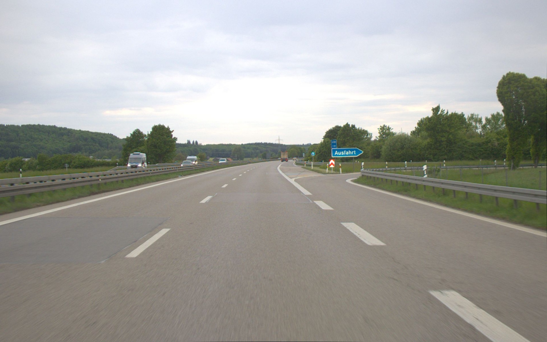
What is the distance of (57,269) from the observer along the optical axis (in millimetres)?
13372

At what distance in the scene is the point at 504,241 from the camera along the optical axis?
17921 millimetres

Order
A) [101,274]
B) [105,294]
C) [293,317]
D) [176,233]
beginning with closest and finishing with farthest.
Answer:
[293,317], [105,294], [101,274], [176,233]

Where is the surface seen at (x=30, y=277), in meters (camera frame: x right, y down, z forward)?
(-3.06, 1.39, 12.37)

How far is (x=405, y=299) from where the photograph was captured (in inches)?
420

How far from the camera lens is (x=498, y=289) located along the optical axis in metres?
11.4

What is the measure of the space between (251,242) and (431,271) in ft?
16.8

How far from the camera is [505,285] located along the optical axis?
38.8 ft

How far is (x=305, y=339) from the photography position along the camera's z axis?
8.24 meters

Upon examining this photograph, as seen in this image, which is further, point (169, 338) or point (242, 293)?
point (242, 293)

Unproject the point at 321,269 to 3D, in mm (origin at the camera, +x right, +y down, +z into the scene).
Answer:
(682, 1397, 13446)

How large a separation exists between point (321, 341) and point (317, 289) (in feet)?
10.5

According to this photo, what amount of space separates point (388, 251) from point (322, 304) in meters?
5.96

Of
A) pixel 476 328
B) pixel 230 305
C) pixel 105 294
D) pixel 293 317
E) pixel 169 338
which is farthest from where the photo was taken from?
pixel 105 294

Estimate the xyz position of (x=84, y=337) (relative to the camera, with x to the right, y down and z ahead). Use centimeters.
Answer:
(-159, 143, 828)

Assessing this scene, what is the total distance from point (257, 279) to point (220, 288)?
97 cm

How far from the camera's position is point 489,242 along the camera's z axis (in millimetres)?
17905

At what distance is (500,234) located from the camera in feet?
64.5

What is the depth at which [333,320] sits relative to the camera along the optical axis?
920 cm

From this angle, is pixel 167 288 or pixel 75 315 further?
pixel 167 288

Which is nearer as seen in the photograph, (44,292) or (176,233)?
(44,292)

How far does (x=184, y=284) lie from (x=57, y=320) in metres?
2.78

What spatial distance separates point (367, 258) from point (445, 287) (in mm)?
3349
